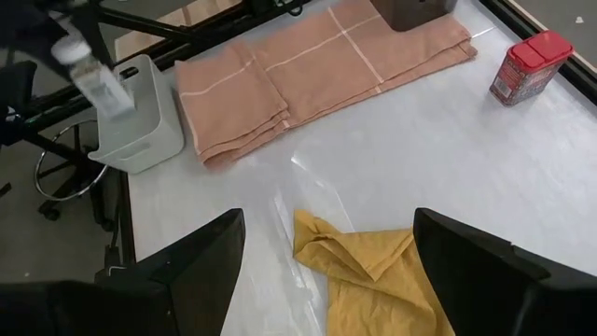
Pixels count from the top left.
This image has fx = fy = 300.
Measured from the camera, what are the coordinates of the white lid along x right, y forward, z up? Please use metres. (-0.280, 0.360, 0.143)
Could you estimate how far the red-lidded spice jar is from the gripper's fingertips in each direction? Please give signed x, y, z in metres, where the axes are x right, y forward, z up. (0.286, 0.275, 0.162)
